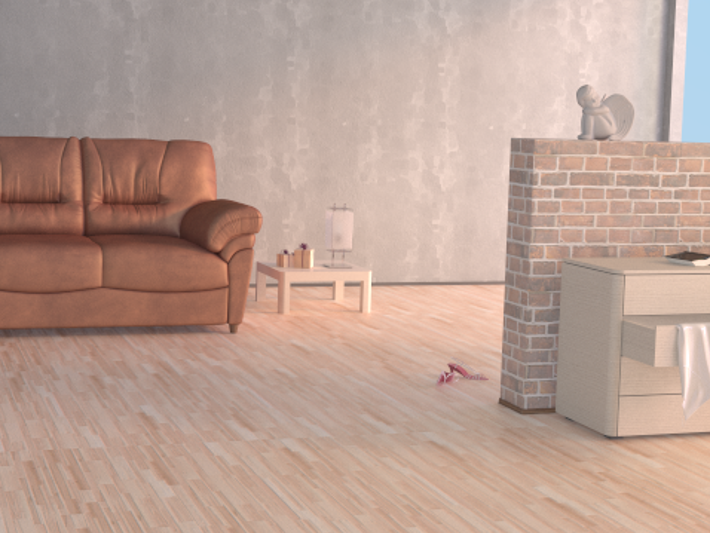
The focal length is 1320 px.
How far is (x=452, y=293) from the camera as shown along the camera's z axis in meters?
8.55

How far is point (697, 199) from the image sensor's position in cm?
527

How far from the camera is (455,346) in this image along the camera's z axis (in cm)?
656

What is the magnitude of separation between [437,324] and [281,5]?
245cm

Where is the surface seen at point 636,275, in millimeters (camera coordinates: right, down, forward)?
(990, 30, 4690)

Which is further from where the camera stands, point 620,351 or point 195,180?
point 195,180

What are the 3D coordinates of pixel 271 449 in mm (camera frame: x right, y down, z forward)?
(-283, 613, 4449)

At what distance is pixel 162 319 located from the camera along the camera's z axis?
6.55m

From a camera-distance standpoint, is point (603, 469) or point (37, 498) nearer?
point (37, 498)

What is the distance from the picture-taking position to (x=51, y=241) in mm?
6490

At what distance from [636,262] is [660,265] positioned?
0.10m

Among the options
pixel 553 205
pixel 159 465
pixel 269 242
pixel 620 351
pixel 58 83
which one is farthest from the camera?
pixel 269 242

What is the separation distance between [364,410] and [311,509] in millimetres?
1307

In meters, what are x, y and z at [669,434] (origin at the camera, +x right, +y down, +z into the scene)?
(1.14, 0.61, 4.89)

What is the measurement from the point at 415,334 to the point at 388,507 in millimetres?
3051

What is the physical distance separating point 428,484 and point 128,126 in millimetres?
4599

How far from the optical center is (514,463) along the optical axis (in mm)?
4383

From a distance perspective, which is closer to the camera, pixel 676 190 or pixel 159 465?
pixel 159 465

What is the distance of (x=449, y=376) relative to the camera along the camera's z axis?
18.6 ft

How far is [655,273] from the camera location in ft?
15.5

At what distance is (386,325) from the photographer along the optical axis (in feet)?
23.4

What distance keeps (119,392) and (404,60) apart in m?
4.12

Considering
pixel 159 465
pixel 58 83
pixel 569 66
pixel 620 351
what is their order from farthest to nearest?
pixel 569 66, pixel 58 83, pixel 620 351, pixel 159 465
